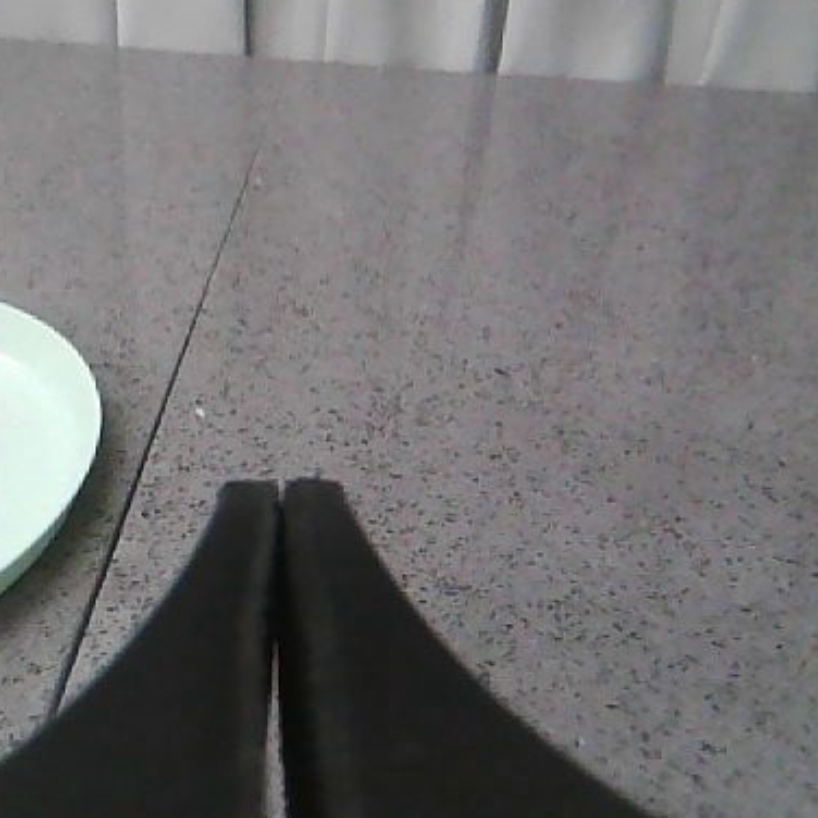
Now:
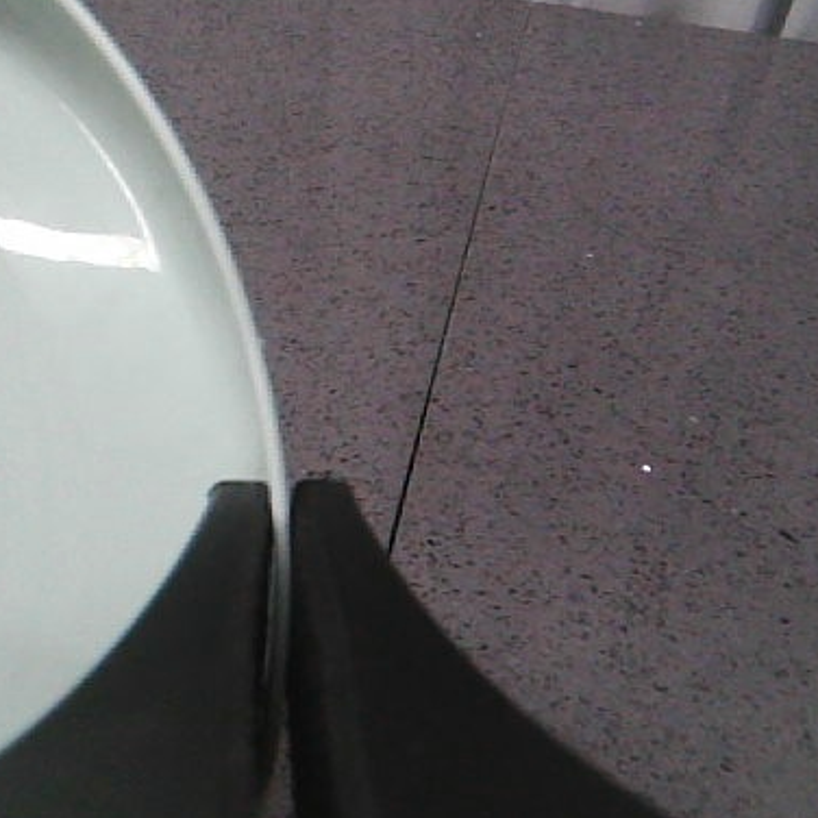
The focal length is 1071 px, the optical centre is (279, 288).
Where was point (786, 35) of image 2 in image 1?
[501, 72]
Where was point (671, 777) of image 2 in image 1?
[408, 536]
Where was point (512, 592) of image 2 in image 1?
[273, 432]
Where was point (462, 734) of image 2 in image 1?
on the gripper
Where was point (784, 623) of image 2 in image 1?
[502, 431]
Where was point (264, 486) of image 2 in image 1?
on the gripper
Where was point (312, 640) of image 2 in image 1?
on the gripper
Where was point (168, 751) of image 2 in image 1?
on the gripper
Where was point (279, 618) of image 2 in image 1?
on the gripper
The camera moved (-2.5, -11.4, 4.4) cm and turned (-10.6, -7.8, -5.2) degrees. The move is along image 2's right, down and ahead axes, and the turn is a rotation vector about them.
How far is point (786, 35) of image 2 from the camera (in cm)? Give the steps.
In image 1: (501, 72)
Lens distortion: small
With the camera's turn undone = (501, 72) rotated by (10.6, 7.8, 5.2) degrees = (707, -128)
Shift in y = -128 - 35 = -163 px
Pixels from centre = -128 - 288 = -416 px
Depth = (focal length × move down - pixels from centre × move ahead) / shift = (1071 × (-11.4) - (-416) × 4.4) / (-163) = (-12209.4 - (-1830.4)) / (-163) = -10379 / (-163) = 63.7 cm
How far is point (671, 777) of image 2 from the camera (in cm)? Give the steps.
In image 1: (408, 536)
Lens distortion: small
With the camera's turn undone = (408, 536) rotated by (10.6, 7.8, 5.2) degrees = (540, 354)
Shift in y = 354 - 777 = -423 px
Pixels from centre = 354 - 288 = 66 px
Depth = (focal length × move down - pixels from centre × move ahead) / shift = (1071 × (-11.4) - 66 × 4.4) / (-423) = (-12209.4 - 290.4) / (-423) = -12499.8 / (-423) = 29.6 cm
